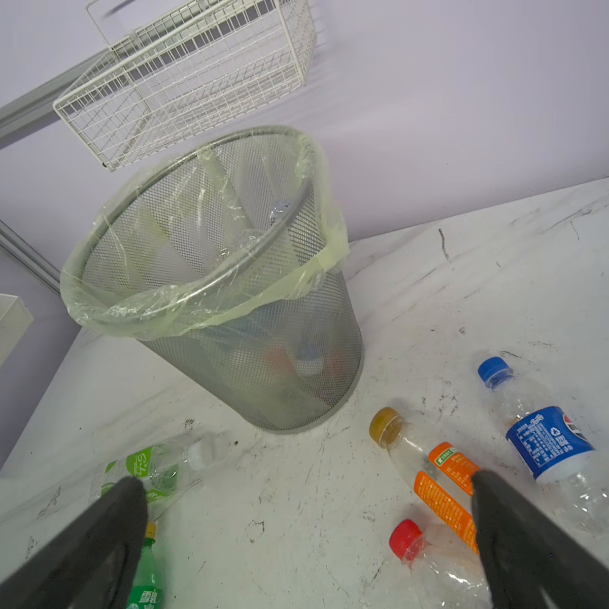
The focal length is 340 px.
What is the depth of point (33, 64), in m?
0.49
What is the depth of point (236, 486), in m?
0.44
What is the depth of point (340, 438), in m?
0.43
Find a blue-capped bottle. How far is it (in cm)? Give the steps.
Position in the image: (558, 453)
Edge pixels: (525, 462), (577, 426)
Size in the image = √((577 − 525)² + (462 − 426)²) = 63 px
True size ≈ 5.4 cm
Distance from the camera = focal length × true size / size in the image = 340 × 5.4 / 63 = 29.1 cm
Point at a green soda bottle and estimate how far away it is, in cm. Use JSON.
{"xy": [145, 582], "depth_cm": 37.0}
